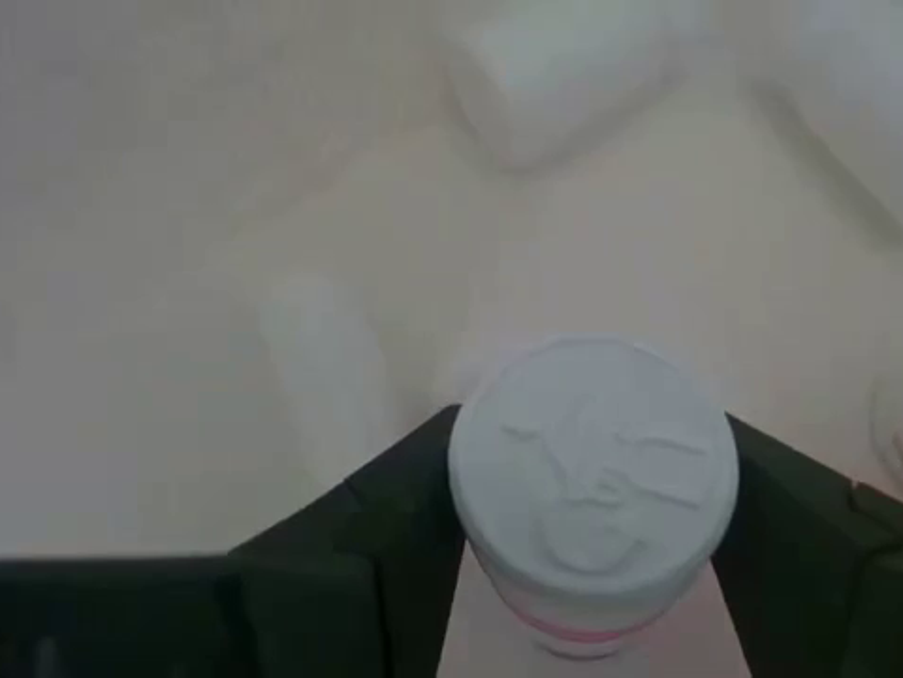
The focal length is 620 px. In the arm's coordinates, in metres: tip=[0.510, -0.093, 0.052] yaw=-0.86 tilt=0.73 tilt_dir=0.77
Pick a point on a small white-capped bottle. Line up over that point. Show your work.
Small white-capped bottle: pixel (593, 477)
Where the gripper would land: (591, 446)
Gap right in the image ≈ -0.001 m
Gap up in the image ≈ -0.009 m
Image right, in the arm's axes = (cos(yaw), sin(yaw)) = (cos(-0.86), sin(-0.86)) = (0.652, -0.758)
Image up, in the arm's axes = (-sin(yaw), cos(yaw)) = (0.758, 0.652)
Move = gap right · image right + gap up · image up = -0.001 · (0.652, -0.758) + (-0.009) · (0.758, 0.652) = (-0.007, -0.005) m
New position = tip + move = (0.510, -0.093) + (-0.007, -0.005) = (0.503, -0.098) m
Length of the move = √((-0.007)² + (-0.005)²) = 0.009 m
Lined up already (within 0.02 m)? 0.009 < 0.02, so yes
